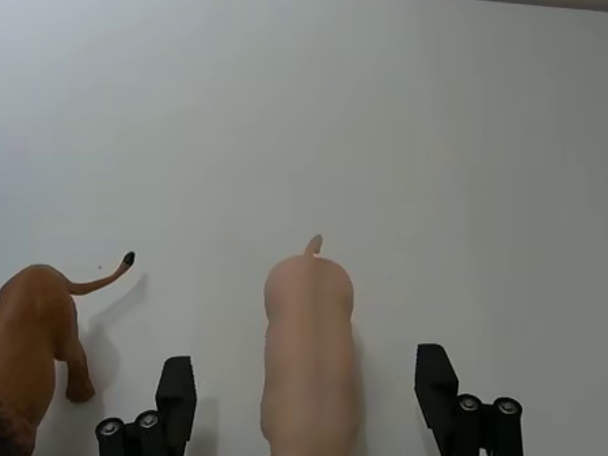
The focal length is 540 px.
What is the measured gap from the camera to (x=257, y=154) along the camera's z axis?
0.284 m

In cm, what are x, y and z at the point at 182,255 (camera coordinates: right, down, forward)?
(-5.4, 1.2, 23.4)

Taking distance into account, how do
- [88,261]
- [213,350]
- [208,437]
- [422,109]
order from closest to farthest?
1. [208,437]
2. [213,350]
3. [88,261]
4. [422,109]

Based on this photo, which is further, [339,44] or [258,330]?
[339,44]

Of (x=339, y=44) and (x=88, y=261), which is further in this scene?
(x=339, y=44)

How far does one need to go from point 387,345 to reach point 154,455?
4.12 inches

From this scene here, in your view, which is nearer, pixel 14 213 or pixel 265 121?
pixel 14 213

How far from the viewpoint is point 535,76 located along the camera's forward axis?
1.165 feet

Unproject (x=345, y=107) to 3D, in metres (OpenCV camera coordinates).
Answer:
(0.024, -0.071, 0.317)

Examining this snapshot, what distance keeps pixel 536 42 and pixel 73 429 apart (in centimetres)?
37.7

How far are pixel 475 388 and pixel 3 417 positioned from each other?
0.516ft

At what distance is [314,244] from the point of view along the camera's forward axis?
23.4cm

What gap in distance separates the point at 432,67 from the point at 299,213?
163 millimetres

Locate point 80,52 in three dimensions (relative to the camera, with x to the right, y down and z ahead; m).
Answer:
(-0.144, -0.113, 0.339)

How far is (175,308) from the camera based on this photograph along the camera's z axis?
216 mm

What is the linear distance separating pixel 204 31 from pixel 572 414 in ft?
1.024

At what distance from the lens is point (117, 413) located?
0.609 feet

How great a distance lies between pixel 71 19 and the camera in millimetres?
366

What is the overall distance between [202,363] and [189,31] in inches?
9.86

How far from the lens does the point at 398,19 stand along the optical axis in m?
0.394

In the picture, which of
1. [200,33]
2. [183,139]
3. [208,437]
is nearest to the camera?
[208,437]

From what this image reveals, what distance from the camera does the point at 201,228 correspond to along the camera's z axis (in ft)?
0.806

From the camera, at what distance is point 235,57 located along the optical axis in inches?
13.61
